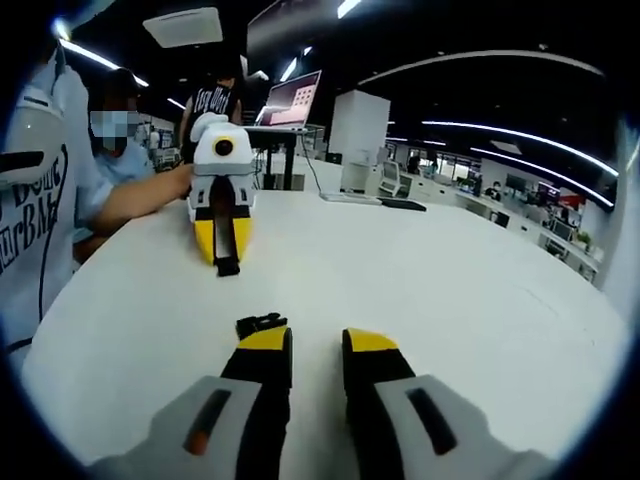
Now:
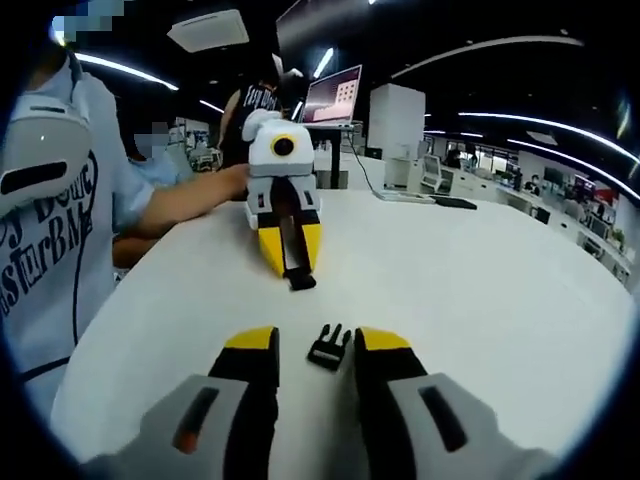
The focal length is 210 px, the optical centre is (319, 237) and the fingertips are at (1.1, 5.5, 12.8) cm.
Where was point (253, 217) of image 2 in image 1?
[193, 211]
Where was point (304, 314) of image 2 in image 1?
[228, 298]
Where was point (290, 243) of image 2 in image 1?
[223, 235]
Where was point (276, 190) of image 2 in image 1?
[215, 187]
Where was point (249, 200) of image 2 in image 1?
[191, 196]
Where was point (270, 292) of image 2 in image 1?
[201, 278]
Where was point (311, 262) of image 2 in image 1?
[239, 252]
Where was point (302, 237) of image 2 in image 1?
[232, 229]
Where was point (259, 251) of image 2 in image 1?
[196, 242]
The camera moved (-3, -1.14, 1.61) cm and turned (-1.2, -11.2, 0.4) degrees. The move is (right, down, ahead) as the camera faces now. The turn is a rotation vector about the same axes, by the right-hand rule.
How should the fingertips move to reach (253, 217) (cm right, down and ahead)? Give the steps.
Match in image 1: (193, 211)
Lens distortion: too large to triangulate
Estimated depth ≈ 20.4 cm
Right of the camera ≈ -6.6 cm
Down from the camera ≈ -2.0 cm
Offset = (right, down, depth) − fingertips = (-6.6, -2.0, 20.4) − (1.1, 5.5, 12.8) = (-7.7, -7.5, 7.6) cm
Between the fingers? no
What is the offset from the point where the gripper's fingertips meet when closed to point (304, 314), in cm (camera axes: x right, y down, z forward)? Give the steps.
Match in image 1: (228, 298)
Lens distortion: too large to triangulate
Estimated depth ≈ 14.2 cm
Right of the camera ≈ -1.0 cm
Down from the camera ≈ 5.4 cm
Offset = (right, down, depth) − fingertips = (-1.0, 5.4, 14.2) − (1.1, 5.5, 12.8) = (-2.1, -0.1, 1.4) cm
Between the fingers? maybe
